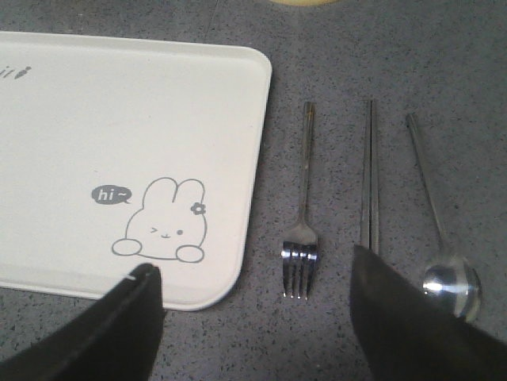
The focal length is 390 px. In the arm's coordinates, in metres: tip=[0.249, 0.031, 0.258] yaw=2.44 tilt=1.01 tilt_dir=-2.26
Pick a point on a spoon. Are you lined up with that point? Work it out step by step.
Spoon: at (451, 282)
Where the gripper would land if it went straight down: below the image
Gap right in the image ~ 0.126 m
Gap up in the image ~ 0.060 m
Image right, in the arm's axes = (cos(yaw), sin(yaw)) = (cos(2.44), sin(2.44)) = (-0.764, 0.645)
Image up, in the arm's axes = (-sin(yaw), cos(yaw)) = (-0.645, -0.764)
Move = gap right * image right + gap up * image up = 0.126 * (-0.764, 0.645) + 0.060 * (-0.645, -0.764) = (-0.135, 0.035) m
New position = tip + move = (0.249, 0.031) + (-0.135, 0.035) = (0.114, 0.066) m
Length of the move = sqrt((-0.135)**2 + 0.035**2) = 0.139 m
Lined up (within 0.02 m)? 0.139 >= 0.02, so no
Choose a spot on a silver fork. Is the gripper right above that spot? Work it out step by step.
Silver fork: at (299, 255)
Where the gripper would land if it went straight down: below the image
Gap right in the image ~ 0.025 m
Gap up in the image ~ 0.079 m
Image right, in the arm's axes = (cos(yaw), sin(yaw)) = (cos(2.44), sin(2.44)) = (-0.764, 0.645)
Image up, in the arm's axes = (-sin(yaw), cos(yaw)) = (-0.645, -0.764)
Move = gap right * image right + gap up * image up = 0.025 * (-0.764, 0.645) + 0.079 * (-0.645, -0.764) = (-0.070, -0.044) m
New position = tip + move = (0.249, 0.031) + (-0.070, -0.044) = (0.179, -0.013) m
Length of the move = sqrt((-0.070)**2 + (-0.044)**2) = 0.083 m
Lined up (within 0.02 m)? 0.083 >= 0.02, so no
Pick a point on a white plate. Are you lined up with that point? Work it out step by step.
White plate: at (131, 136)
Where the gripper would land if it went straight down: below the image
Gap right in the image ~ -0.113 m
Gap up in the image ~ 0.195 m
Image right, in the arm's axes = (cos(yaw), sin(yaw)) = (cos(2.44), sin(2.44)) = (-0.764, 0.645)
Image up, in the arm's axes = (-sin(yaw), cos(yaw)) = (-0.645, -0.764)
Move = gap right * image right + gap up * image up = -0.113 * (-0.764, 0.645) + 0.195 * (-0.645, -0.764) = (-0.039, -0.222) m
New position = tip + move = (0.249, 0.031) + (-0.039, -0.222) = (0.210, -0.191) m
Length of the move = sqrt((-0.039)**2 + (-0.222)**2) = 0.225 m
Lined up (within 0.02 m)? 0.225 >= 0.02, so no
